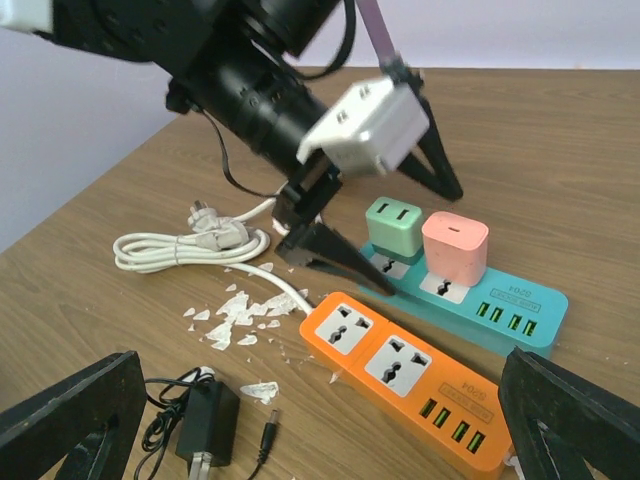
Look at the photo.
To move the teal power strip @ column 505, row 312 onto the spot where the pink plug @ column 456, row 240 is, which way and how far in camera left/right, up/down and forward/back? Give it in inches. A rough figure will do. Answer: Left by 1 inch; up by 2 inches; back by 0 inches
On which side of the orange power strip @ column 436, row 397 do the gripper's jaws appear in the photo, left or right? Answer: Left
The pink plug @ column 456, row 240 is the goal: which vertical direction on screen gets the orange power strip @ column 436, row 397 there? Answer: Up
Determine whether a 2 inches forward translation of the gripper moves the fingertips beyond the point level with the orange power strip @ column 436, row 397. Answer: No
